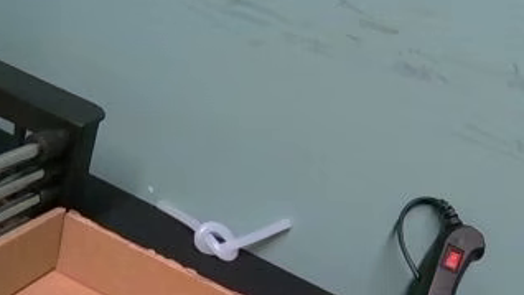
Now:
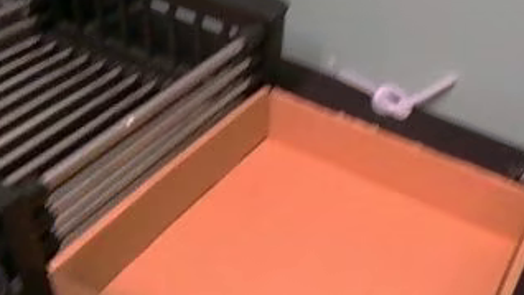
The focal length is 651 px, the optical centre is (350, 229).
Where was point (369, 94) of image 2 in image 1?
[192, 230]
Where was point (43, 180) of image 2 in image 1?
out of view
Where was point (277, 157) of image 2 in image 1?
out of view
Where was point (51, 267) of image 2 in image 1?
out of view
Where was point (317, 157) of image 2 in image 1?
out of view
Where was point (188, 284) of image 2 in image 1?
out of view
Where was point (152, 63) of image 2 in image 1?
out of view
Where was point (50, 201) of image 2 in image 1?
out of view
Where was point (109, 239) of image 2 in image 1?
out of view
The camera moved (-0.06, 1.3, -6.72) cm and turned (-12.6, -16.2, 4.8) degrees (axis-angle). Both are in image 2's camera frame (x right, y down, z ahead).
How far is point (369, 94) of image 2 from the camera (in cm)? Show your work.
Same point in image 1: (192, 230)
Lens distortion: small
Without the rotation = (192, 230) rotated by (12.6, 16.2, -4.8) degrees = (373, 91)
Parallax in x = 373 − 369 = 4 px, too small to triangulate
Depth ≈ 52.4 cm
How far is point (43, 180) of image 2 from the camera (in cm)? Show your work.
Same point in image 1: out of view, so can't triangulate
Depth ≈ 29.1 cm
